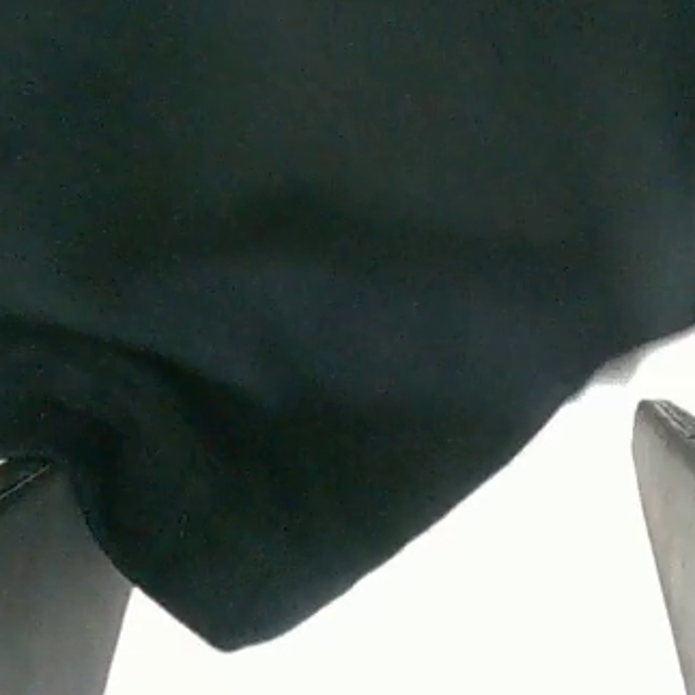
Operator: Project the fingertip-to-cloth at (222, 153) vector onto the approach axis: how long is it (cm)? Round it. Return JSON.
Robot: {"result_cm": 2}
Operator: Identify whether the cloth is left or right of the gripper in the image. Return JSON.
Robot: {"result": "left"}
